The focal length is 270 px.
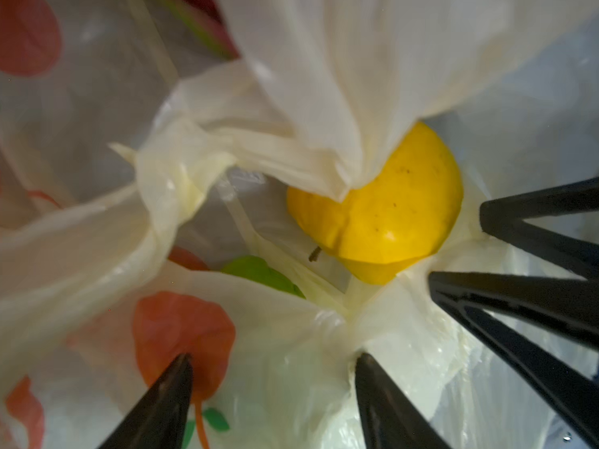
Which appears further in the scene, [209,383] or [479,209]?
[479,209]

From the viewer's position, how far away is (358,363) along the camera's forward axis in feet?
0.284

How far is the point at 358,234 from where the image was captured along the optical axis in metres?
0.118

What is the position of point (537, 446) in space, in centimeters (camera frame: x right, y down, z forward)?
(21.4, 18.8, 26.9)

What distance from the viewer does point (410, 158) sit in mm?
119

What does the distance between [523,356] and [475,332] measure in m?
0.016

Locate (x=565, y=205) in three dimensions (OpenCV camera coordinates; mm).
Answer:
(109, -8, 121)

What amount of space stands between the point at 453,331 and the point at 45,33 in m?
0.223

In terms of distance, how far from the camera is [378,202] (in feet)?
0.381

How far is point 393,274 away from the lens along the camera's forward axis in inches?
5.03

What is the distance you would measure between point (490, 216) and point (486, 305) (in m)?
0.053

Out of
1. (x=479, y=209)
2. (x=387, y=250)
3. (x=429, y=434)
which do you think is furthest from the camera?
(x=479, y=209)

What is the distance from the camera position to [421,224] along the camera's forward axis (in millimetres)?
121

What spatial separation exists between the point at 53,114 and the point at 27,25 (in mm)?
34

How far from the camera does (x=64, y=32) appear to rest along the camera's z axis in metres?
0.106

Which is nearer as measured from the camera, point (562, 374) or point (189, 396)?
point (189, 396)

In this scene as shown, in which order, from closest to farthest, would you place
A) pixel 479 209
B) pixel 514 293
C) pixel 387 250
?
1. pixel 514 293
2. pixel 387 250
3. pixel 479 209

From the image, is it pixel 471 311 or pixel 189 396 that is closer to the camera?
pixel 189 396

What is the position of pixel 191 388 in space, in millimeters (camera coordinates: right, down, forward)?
(-31, 44, 76)

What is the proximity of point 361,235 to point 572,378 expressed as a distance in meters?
0.080

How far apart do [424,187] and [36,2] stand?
0.180 m

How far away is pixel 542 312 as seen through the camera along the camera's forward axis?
0.298ft

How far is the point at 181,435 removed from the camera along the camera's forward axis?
0.069m
